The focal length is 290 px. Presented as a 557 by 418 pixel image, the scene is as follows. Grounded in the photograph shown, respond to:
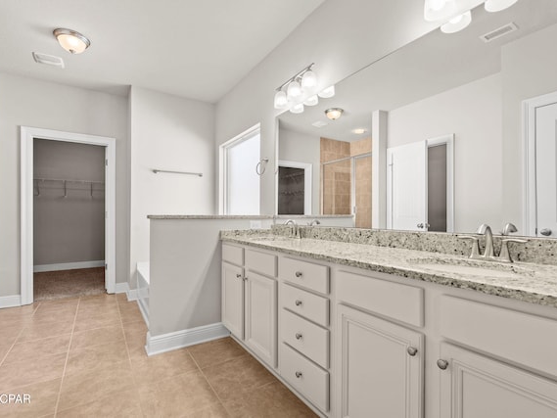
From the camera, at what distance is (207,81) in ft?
11.4

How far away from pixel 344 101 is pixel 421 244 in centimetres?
111

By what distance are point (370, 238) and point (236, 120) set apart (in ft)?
7.88

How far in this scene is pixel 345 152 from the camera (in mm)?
2033

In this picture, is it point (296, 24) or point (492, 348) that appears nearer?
point (492, 348)

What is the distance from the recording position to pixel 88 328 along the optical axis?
2552 millimetres

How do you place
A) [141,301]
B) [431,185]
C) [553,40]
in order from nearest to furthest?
[553,40]
[431,185]
[141,301]

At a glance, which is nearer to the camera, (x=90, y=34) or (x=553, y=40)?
(x=553, y=40)

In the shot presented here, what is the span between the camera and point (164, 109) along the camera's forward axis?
376cm

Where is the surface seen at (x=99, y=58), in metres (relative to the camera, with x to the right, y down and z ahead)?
(-1.82, -1.53, 2.91)

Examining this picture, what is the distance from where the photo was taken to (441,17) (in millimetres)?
1446

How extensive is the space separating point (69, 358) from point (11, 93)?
305 cm

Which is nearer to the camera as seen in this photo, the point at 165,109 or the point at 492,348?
the point at 492,348

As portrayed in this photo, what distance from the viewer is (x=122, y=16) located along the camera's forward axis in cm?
234

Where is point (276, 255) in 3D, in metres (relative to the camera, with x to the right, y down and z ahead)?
(-0.01, 0.27, 1.68)

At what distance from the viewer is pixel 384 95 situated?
5.74 ft

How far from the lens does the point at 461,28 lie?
138cm

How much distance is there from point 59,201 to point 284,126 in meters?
4.62

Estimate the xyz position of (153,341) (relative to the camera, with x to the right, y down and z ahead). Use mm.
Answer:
(-923, 972, 2119)

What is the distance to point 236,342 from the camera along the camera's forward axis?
2312mm

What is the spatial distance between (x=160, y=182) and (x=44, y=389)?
2493 millimetres

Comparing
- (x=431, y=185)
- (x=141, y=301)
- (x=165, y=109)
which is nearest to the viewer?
(x=431, y=185)

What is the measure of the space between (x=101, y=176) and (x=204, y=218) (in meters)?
4.11
